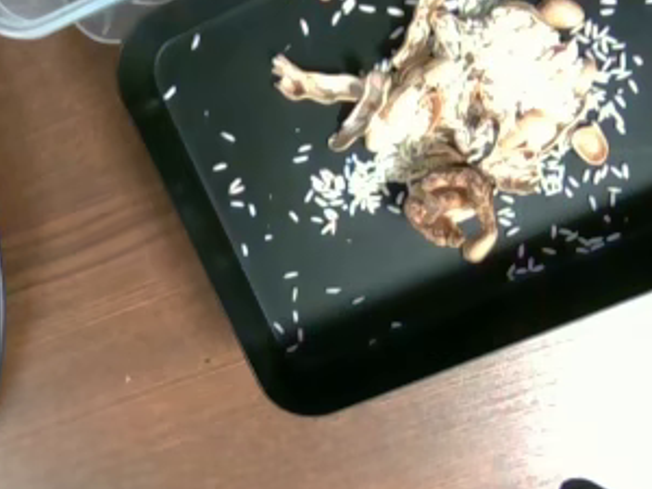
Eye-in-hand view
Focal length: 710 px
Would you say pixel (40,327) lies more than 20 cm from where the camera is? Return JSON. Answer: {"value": true}
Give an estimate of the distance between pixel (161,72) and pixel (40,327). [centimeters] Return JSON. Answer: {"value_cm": 14.1}
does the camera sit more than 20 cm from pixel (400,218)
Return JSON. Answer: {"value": true}
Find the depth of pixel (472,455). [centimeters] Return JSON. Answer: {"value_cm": 37.8}
